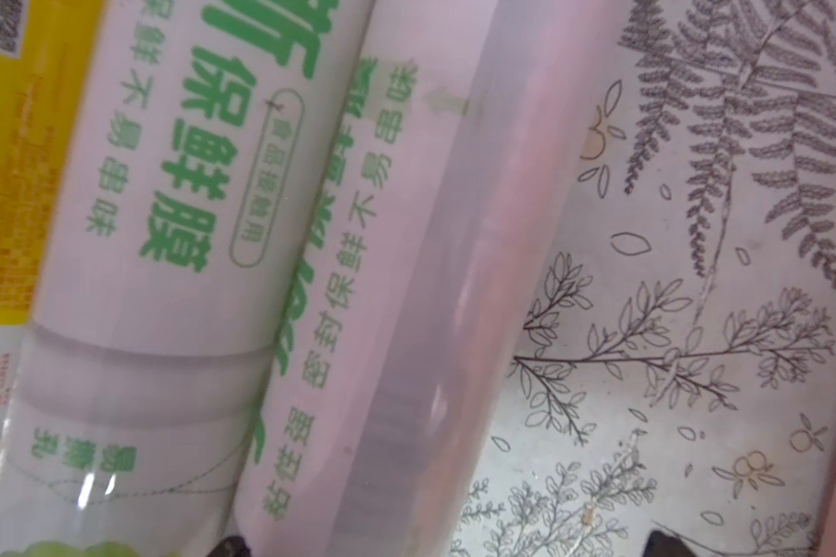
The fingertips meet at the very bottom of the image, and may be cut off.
Input: gripper-frame offset to the white roll at pixel (x=424, y=256)?
A) left: 0.3 inches, down: 1.8 inches and forward: 0.8 inches
B) left: 0.3 inches, up: 1.8 inches and forward: 0.8 inches
Output: B
